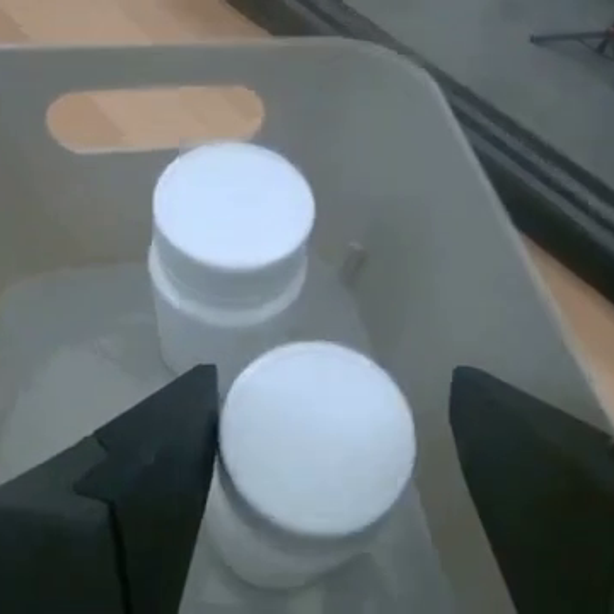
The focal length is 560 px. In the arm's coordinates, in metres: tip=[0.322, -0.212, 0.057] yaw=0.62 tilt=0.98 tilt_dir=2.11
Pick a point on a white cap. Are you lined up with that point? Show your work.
White cap: pixel (316, 420)
Going straight down, the gripper lands at: (339, 400)
Offset right in the picture ≈ -0.007 m
Offset up in the picture ≈ -0.008 m
Picture right, in the arm's axes = (cos(yaw), sin(yaw)) = (cos(0.62), sin(0.62)) = (0.814, 0.581)
Picture up, in the arm's axes = (-sin(yaw), cos(yaw)) = (-0.581, 0.814)
Move = offset right · picture right + offset up · picture up = -0.007 · (0.814, 0.581) + (-0.008) · (-0.581, 0.814) = (-0.001, -0.011) m
Target = tip + move = (0.322, -0.212) + (-0.001, -0.011) = (0.321, -0.223) m
Length of the move = √((-0.001)² + (-0.011)²) = 0.011 m
Lined up (within 0.02 m)? 0.011 < 0.02, so yes
